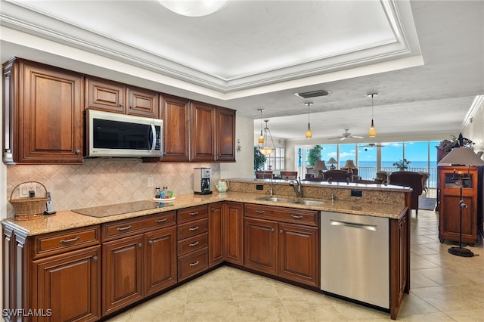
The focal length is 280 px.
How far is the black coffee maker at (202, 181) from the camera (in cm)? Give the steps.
Endpoints: (202, 167), (202, 194)
Real size: about 38.3 cm
Size in pixels = 194 - 167 = 27 px
Depth = focal length * real size / size in pixels = 280 * 38.3 / 27 = 397.2 cm
